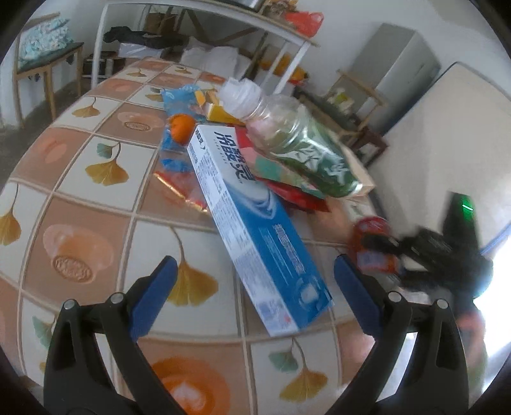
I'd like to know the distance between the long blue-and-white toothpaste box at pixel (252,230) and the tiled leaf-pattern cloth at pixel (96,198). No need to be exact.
15 cm
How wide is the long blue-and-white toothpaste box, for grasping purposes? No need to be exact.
6 cm
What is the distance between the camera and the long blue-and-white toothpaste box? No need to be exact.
14 cm
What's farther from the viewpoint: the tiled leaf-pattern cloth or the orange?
the orange
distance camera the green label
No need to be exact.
19 cm
